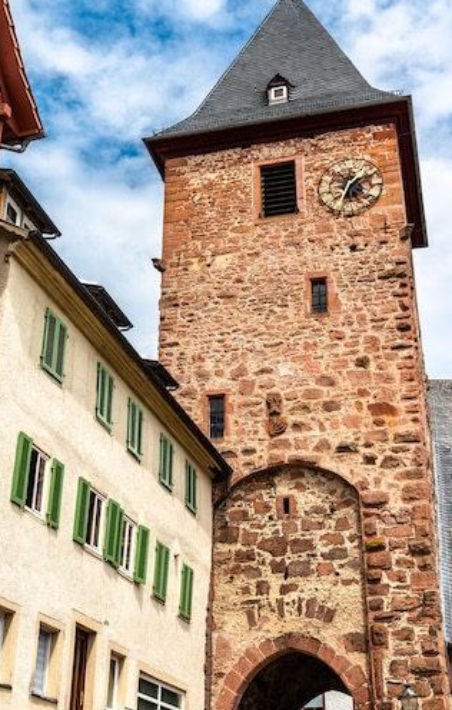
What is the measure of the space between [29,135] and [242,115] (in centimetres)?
1027

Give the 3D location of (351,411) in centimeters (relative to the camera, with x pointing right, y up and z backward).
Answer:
(218, -98, -1721)

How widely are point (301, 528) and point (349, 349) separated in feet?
11.0

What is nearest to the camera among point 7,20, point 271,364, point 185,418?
point 7,20

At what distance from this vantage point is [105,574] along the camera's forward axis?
11808 millimetres

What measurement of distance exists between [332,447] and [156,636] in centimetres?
506

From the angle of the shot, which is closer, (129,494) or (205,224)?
(129,494)

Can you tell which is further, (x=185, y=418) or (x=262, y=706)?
(x=262, y=706)

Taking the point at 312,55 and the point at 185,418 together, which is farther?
the point at 312,55

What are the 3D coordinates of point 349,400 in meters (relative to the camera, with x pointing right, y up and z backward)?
(2.17, -0.79, -17.32)

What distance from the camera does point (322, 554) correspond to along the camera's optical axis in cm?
1632

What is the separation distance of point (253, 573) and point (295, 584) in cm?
74

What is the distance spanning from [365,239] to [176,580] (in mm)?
7541

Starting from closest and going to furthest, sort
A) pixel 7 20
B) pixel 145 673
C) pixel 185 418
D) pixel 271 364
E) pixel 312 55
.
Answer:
pixel 7 20, pixel 145 673, pixel 185 418, pixel 271 364, pixel 312 55

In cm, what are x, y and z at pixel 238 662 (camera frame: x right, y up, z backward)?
(20, -497, -1602)

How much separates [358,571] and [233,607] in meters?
2.16

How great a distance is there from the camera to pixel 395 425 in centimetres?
1688

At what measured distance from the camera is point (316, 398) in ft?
57.5

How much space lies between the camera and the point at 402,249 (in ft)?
59.8

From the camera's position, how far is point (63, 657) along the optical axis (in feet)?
34.2

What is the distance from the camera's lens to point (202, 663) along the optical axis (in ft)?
51.1

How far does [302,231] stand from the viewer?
749 inches

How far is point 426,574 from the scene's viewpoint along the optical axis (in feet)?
51.1
